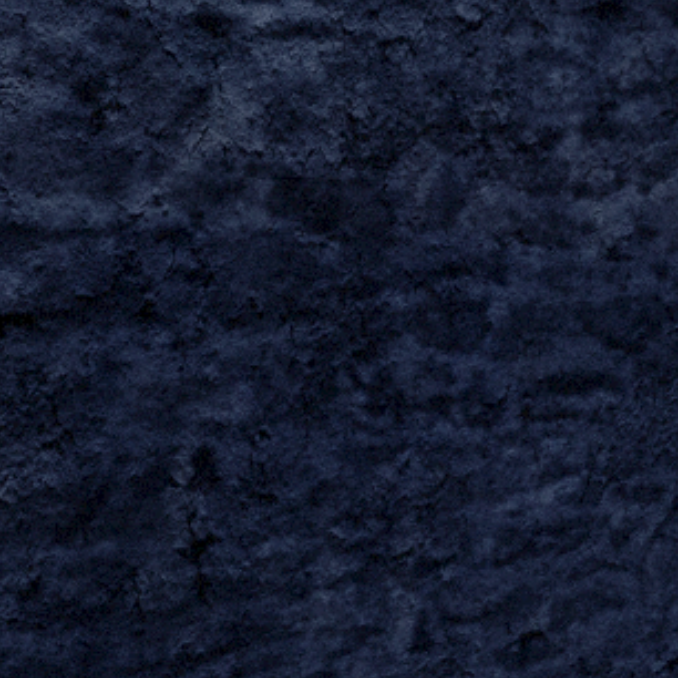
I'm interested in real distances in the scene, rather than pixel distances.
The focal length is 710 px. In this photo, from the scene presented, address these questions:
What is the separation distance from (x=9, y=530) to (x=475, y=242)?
131 cm

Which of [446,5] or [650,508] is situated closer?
[446,5]

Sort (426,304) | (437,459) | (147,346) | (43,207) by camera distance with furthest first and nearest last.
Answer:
(437,459) → (426,304) → (147,346) → (43,207)

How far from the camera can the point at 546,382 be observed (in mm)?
2052

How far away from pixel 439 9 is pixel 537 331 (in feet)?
2.98

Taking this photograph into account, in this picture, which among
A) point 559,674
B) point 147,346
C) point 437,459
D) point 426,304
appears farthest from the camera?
point 559,674

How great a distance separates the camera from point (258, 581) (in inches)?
74.1

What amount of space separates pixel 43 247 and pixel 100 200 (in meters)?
0.16

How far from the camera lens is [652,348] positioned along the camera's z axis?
84.9 inches

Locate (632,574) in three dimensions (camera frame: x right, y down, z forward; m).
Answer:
(0.95, 0.75, 2.33)

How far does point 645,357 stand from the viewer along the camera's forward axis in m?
2.16

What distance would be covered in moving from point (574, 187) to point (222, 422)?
3.76 ft

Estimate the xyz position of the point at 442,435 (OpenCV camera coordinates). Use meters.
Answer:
(0.29, 0.26, 1.98)

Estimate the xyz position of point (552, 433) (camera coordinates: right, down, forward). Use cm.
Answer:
(63, 27, 210)

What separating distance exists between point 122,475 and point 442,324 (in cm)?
88

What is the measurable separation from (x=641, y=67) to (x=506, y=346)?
2.89ft

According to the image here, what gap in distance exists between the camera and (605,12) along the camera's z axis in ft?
6.06

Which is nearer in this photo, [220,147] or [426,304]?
[220,147]

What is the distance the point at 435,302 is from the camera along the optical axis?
1.87 metres

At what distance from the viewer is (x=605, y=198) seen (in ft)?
6.49

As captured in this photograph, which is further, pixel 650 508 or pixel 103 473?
pixel 650 508

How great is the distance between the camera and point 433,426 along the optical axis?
1959 mm

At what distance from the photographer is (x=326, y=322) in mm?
1785
